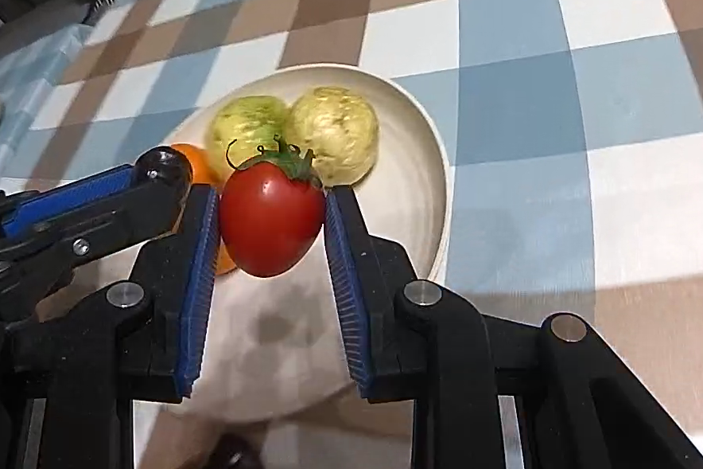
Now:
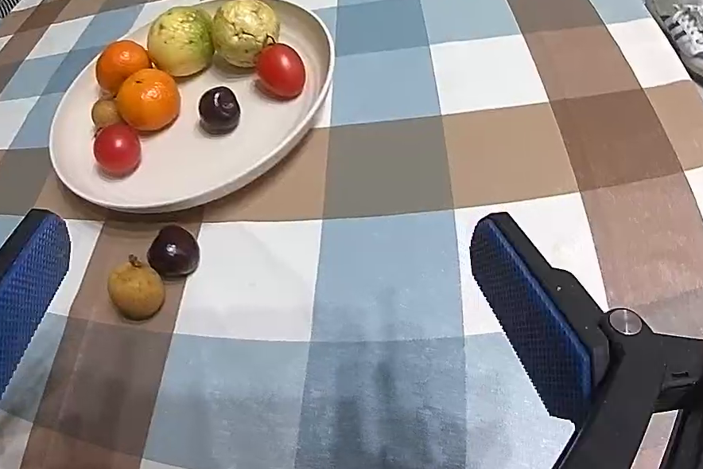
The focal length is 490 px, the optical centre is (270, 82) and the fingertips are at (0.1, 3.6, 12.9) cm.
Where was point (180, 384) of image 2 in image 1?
out of view
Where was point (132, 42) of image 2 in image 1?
[192, 147]
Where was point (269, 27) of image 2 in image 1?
[361, 140]
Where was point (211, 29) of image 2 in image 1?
[282, 136]
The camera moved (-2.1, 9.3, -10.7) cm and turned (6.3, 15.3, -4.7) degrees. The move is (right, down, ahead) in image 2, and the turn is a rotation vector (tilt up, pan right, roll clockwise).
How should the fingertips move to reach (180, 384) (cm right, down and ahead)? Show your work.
Same point in image 1: out of view, so can't triangulate
Depth ≈ 19.2 cm
Right of the camera ≈ -4.1 cm
Down from the camera ≈ 13.9 cm
From the fingertips = (right, down, depth) − fingertips = (-4.1, 13.9, 19.2) − (0.1, 3.6, 12.9) = (-4.2, 10.3, 6.3) cm
Between the fingers? no
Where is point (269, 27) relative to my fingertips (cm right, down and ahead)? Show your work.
Same point in image 1: (361, 140)
Lens distortion: small
Without the rotation = (361, 140) rotated by (-6.3, -15.3, 4.7) degrees = (222, 197)
Parallax in y = 197 − 27 = 170 px
Pixels from centre = 197 − 82 = 115 px
Depth = (focal length × move down − pixels from centre × move ahead) / parallax = (490 × 9.3 − 115 × (-10.7)) / 170 = (4557 − (-1230.5)) / 170 = 5787.5 / 170 = 34.0 cm
Right of the camera = (x − centre x) × depth / focal length = (269 − 270) × 34.0 / 490 = -0.1 cm
Down from the camera = (y − centre y) × depth / focal length = (27 − 82) × 34.0 / 490 = -3.8 cm
From the fingertips = (right, down, depth) − fingertips = (-0.1, -3.8, 34.0) − (0.1, 3.6, 12.9) = (-0.2, -7.4, 21.1) cm
Between the fingers? no
